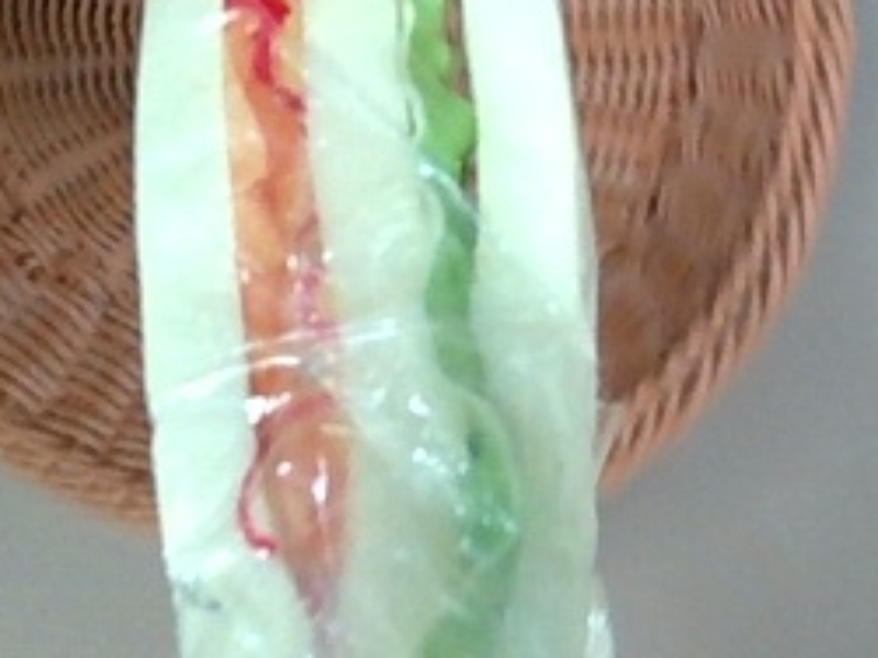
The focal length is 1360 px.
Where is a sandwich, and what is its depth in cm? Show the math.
Position in the image: (365, 369)
Opposite edges: (150, 437), (597, 413)
Size in the image = sqrt((597 - 150)^2 + (437 - 413)^2) = 448 px
Real size ≈ 4.4 cm
Depth = focal length * real size / size in the image = 1360 * 4.4 / 448 = 13.4 cm
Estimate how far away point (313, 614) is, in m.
0.12
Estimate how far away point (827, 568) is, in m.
0.43
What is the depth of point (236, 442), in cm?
13.0
